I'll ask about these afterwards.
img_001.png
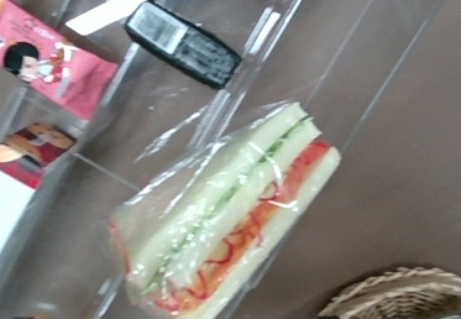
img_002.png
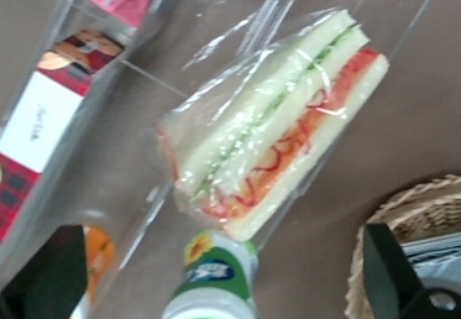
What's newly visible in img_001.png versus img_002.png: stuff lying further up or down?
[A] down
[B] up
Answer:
[B] up
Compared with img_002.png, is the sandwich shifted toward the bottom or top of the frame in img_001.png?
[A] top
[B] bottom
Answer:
[B] bottom
